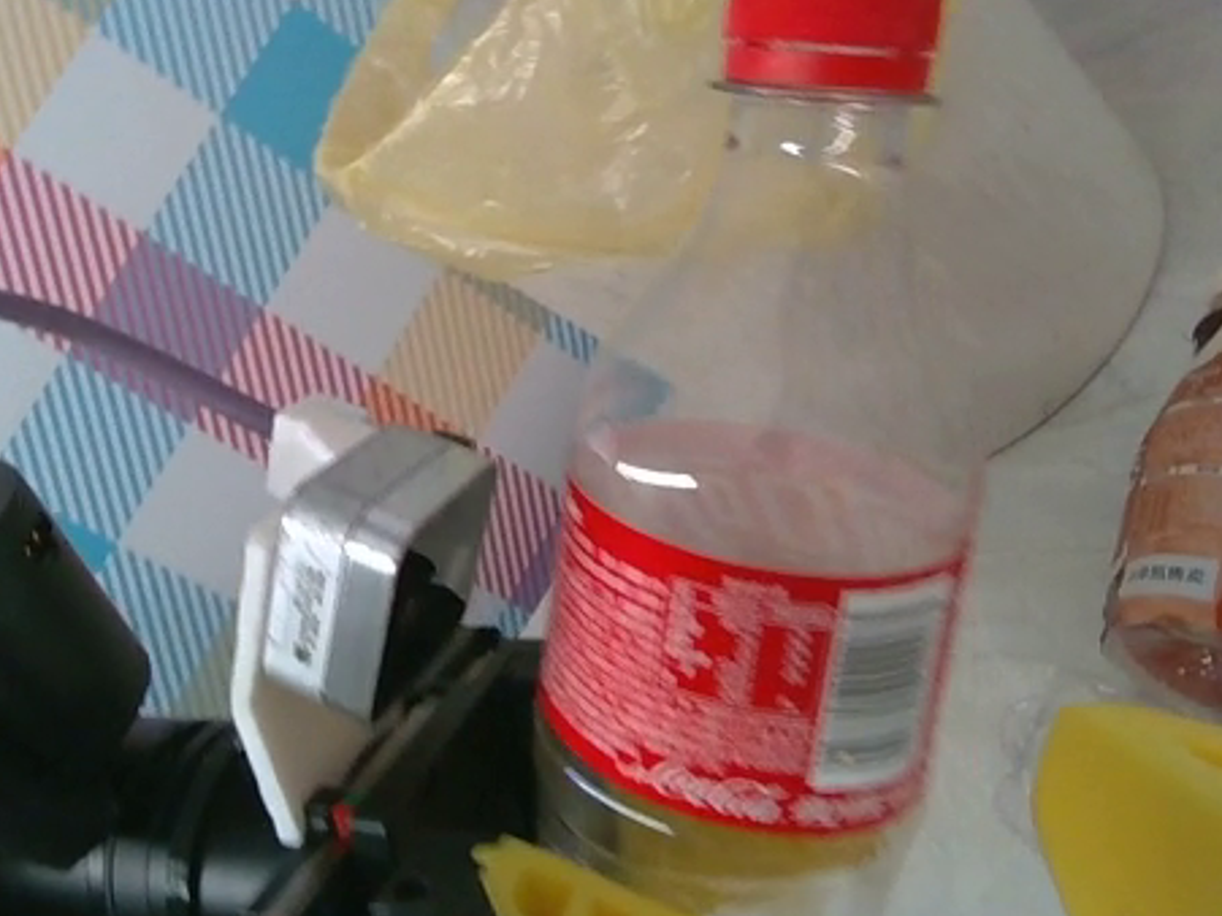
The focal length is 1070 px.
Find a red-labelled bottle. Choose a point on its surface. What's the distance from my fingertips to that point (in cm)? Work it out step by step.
Where the fingertips would meet: pixel (500, 765), depth ≈ 9.3 cm
Red-labelled bottle: pixel (776, 470), depth ≈ 15.0 cm
Forward = object depth - fingertip depth = 15.0 - 9.3 = 5.7 cm
Right of the fingertips ≈ 4.0 cm
Down from the fingertips ≈ -2.0 cm
Distance = sqrt(forward^2 + right^2 + down^2) = sqrt(5.7^2 + 4.0^2 + (-2.0)^2) = 7.2 cm
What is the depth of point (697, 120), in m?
0.35
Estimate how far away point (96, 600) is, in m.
0.23
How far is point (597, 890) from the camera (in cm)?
17.4
